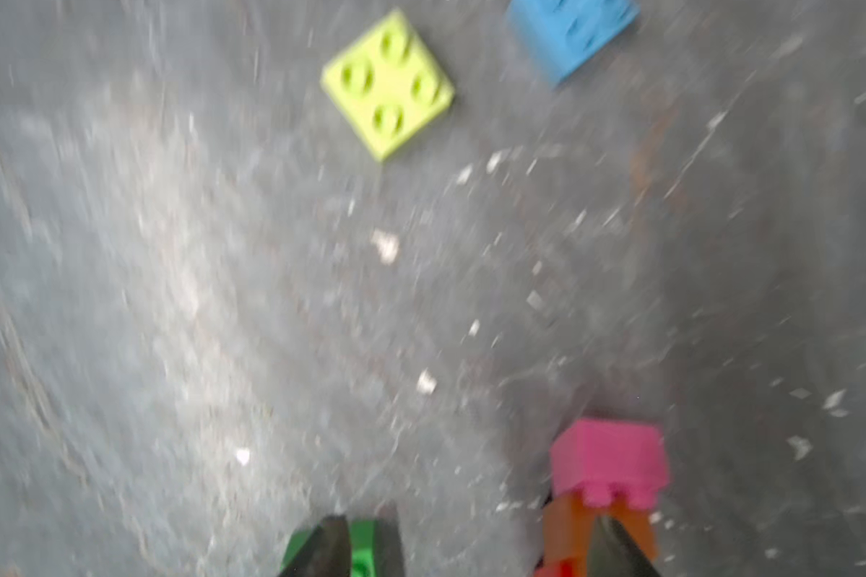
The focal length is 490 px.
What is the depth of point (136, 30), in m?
0.168
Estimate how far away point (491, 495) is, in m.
0.196
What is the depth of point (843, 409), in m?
0.216
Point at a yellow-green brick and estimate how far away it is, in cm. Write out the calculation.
Position in the image: (388, 87)
Edges: (346, 116), (430, 53)
Span in pixels = √((430 − 346)² + (116 − 53)²) = 105 px
Physical span ≈ 3.4 cm
Distance from the camera = focal length × physical span / span in pixels = 490 × 3.4 / 105 = 15.9 cm
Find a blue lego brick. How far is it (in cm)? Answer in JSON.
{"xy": [571, 9], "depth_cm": 16.7}
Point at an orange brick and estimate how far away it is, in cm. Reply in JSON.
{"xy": [567, 521], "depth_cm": 17.0}
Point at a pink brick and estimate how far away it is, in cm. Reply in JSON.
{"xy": [605, 454], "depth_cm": 16.9}
